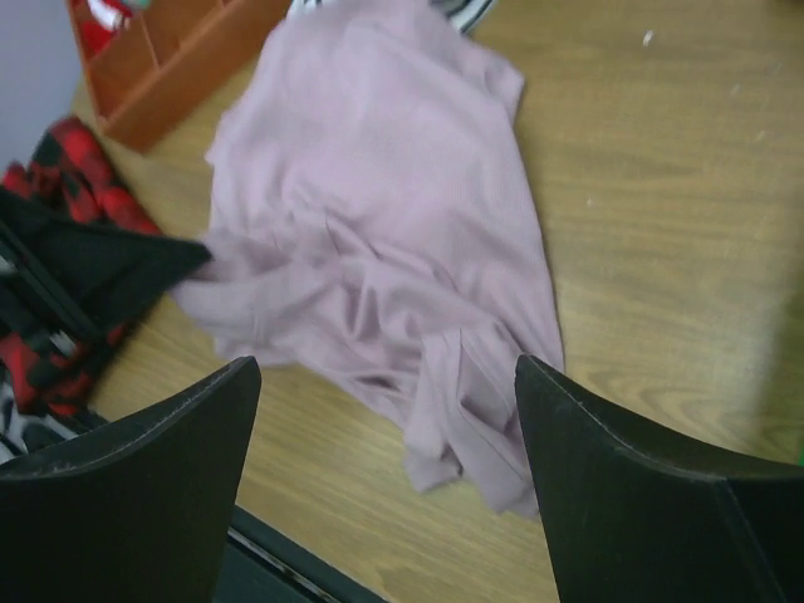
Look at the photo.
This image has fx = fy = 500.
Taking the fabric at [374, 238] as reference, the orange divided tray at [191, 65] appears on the left side in the photo.
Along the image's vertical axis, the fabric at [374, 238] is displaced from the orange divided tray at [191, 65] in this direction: down.
